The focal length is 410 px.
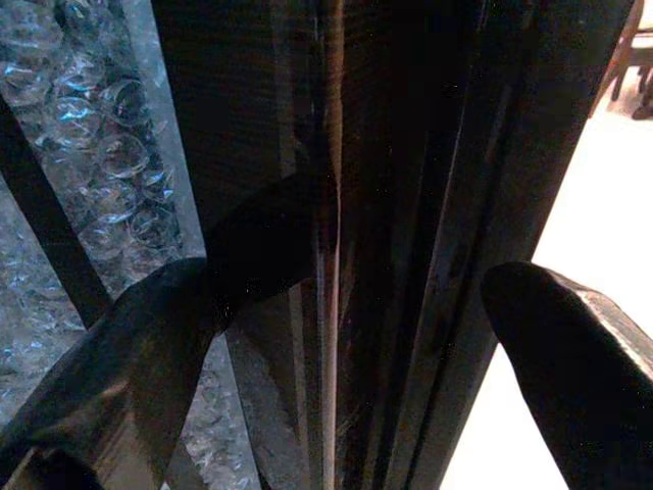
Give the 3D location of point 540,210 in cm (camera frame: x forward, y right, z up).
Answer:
(10.4, 5.4, 0.8)

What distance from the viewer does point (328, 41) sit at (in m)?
0.062

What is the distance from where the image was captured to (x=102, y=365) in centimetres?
5.9

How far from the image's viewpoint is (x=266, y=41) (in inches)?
2.44

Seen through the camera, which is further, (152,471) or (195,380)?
(195,380)

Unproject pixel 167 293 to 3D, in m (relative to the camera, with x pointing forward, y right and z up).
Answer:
(0.077, -0.030, -0.010)

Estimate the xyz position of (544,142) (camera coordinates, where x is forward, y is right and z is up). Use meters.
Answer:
(0.096, 0.051, 0.023)

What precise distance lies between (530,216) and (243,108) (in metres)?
0.076

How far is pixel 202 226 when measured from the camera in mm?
88

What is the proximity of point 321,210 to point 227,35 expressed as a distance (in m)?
0.033

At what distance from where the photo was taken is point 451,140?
0.099 metres

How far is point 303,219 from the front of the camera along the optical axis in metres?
0.078

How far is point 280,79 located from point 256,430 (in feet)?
0.386

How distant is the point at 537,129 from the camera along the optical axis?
95 millimetres

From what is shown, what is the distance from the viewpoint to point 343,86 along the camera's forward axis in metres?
0.067

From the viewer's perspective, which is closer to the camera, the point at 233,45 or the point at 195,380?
the point at 233,45

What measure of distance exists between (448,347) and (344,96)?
0.101 m

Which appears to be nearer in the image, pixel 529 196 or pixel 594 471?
pixel 594 471

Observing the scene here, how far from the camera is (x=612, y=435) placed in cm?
6.2

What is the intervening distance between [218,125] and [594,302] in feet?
0.237
